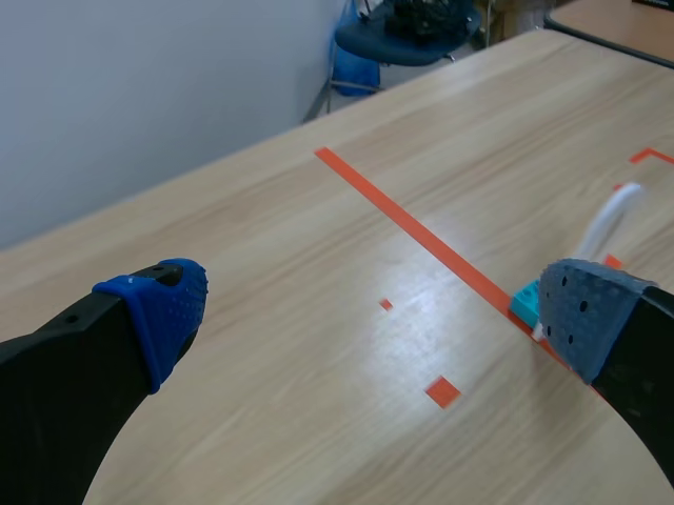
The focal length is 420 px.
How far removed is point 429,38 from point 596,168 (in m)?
1.141

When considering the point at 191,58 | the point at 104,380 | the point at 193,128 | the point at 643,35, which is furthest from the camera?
the point at 193,128

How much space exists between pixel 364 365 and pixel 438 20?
4.565 ft

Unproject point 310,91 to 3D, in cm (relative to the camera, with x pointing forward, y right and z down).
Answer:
(169.8, -12.6, -70.1)

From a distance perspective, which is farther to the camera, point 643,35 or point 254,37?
point 254,37

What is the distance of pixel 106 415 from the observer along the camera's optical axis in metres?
0.078

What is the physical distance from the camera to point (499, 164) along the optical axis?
0.488 meters

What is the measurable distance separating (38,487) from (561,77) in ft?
2.434

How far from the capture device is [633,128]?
526 mm

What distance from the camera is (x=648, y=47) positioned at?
66.5 centimetres

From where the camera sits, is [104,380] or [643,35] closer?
[104,380]

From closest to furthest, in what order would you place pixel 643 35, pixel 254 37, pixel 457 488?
1. pixel 457 488
2. pixel 643 35
3. pixel 254 37

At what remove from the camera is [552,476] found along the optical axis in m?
0.273

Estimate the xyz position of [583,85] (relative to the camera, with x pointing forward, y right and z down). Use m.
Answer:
(0.599, 0.356, -0.257)

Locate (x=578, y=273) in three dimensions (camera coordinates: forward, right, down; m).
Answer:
(0.093, 0.054, 0.003)

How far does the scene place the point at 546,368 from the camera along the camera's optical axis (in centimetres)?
32.2

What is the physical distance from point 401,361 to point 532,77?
52.2 cm

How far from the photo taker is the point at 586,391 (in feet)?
1.013

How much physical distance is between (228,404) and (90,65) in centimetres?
72.1

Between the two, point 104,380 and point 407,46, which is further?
point 407,46

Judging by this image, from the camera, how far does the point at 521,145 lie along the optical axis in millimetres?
511

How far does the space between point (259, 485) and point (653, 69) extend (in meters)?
0.768

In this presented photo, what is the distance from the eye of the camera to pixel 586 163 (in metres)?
0.484
